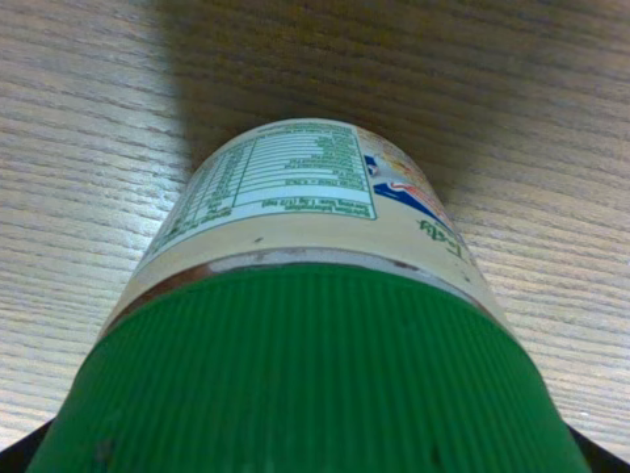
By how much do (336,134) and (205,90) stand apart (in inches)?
1.25

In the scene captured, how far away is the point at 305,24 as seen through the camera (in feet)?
0.287

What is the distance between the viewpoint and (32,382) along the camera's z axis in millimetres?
143

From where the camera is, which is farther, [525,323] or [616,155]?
[525,323]

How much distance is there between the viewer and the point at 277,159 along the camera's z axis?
78 millimetres

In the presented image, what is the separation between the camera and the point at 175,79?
0.093 m

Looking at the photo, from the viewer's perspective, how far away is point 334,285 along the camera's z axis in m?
0.050

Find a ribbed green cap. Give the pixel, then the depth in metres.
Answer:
(310, 367), 0.042 metres

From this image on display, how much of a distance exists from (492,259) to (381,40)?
0.066 m

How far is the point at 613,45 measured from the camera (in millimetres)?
91

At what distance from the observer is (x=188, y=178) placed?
4.12 inches

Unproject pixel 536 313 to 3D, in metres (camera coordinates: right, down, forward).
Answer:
(0.066, 0.023, 0.130)

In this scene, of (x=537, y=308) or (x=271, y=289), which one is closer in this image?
(x=271, y=289)

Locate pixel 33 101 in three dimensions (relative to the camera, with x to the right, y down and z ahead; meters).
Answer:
(-0.064, -0.031, 0.094)

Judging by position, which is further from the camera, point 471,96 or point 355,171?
point 471,96

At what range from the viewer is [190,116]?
0.318 ft

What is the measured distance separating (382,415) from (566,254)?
4.00 inches

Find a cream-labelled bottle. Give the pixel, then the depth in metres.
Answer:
[297,197], 0.065 metres

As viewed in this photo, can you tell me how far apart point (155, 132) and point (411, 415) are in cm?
8.5
